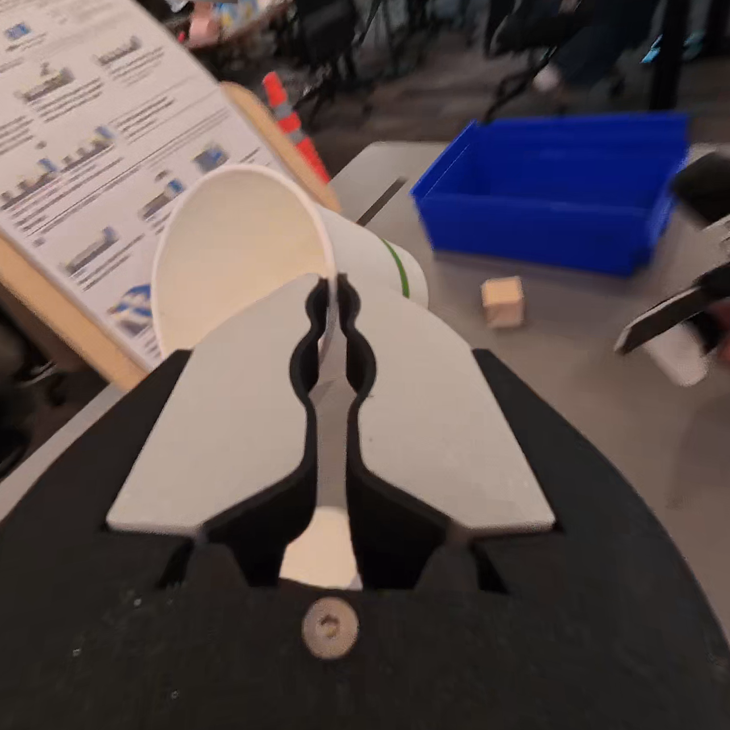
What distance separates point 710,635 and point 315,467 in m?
0.053

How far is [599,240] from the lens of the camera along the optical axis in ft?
1.717

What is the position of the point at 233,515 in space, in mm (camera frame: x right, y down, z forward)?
(-19, 20, 66)

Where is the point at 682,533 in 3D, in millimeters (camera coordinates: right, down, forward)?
(240, 123, 385)

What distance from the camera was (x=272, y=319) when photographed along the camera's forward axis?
0.335ft

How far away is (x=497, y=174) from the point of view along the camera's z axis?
28.81 inches

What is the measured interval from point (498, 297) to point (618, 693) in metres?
0.515

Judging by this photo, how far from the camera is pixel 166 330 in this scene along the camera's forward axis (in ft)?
0.522

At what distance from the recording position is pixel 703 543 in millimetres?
377

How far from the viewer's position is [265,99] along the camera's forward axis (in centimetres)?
388.7

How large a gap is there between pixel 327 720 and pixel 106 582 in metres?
0.031

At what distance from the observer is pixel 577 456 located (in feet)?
0.253

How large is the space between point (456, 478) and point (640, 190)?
73.2cm

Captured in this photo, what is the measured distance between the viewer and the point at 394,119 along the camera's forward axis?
2.792m

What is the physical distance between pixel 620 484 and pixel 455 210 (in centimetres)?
57.3

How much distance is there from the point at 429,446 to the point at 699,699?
39 millimetres

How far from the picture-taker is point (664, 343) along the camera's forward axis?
13.95 inches

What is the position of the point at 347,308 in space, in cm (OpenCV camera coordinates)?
(-0.5, -1.5, 11.3)
